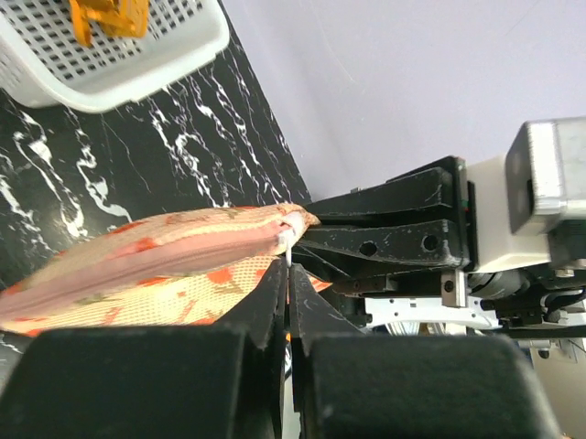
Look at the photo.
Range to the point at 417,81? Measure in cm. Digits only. 61.4
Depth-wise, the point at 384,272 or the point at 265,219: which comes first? point at 265,219
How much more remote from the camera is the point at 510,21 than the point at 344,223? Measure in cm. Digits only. 31.8
